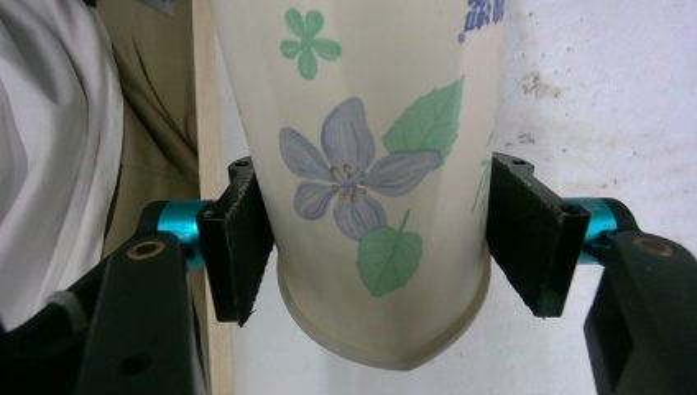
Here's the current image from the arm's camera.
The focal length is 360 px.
**Question:** Check which of pixel (365,252) and pixel (661,295) is farther from the camera.
A: pixel (365,252)
B: pixel (661,295)
**Answer:** A: pixel (365,252)

**Question:** Guess how far pixel (347,221) is from the lens.
A: 3.9 cm
B: 7.3 cm
**Answer:** B: 7.3 cm

**Question:** Tell me the distance from the viewpoint to pixel (63,109).
A: 22.6 cm
B: 10.6 cm
**Answer:** A: 22.6 cm

**Question:** For my depth test, please say which of pixel (258,311) and pixel (86,175) is the farther object.
A: pixel (258,311)
B: pixel (86,175)
**Answer:** B: pixel (86,175)

